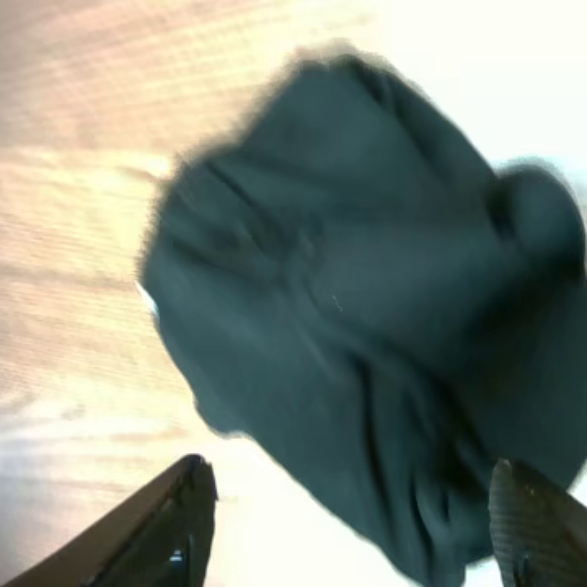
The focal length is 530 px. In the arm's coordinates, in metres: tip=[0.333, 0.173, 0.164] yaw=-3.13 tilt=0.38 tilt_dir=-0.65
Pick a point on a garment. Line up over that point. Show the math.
Garment: pixel (393, 336)
Where the gripper would land: (454, 304)
Offset right in the picture ≈ -0.028 m
Offset up in the picture ≈ -0.019 m
Picture right, in the arm's axes = (cos(yaw), sin(yaw)) = (cos(-3.13), sin(-3.13)) = (-1.000, -0.012)
Picture up, in the arm's axes = (-sin(yaw), cos(yaw)) = (0.012, -1.000)
Move = offset right × picture right + offset up × picture up = -0.028 × (-1.000, -0.012) + (-0.019) × (0.012, -1.000) = (0.028, 0.019) m
Goal = tip + move = (0.333, 0.173) + (0.028, 0.019) = (0.361, 0.192) m
Length of the move = √(0.028² + 0.019²) = 0.034 m
Lined up before the move (within 0.02 m)? 0.034 ≥ 0.02, so no
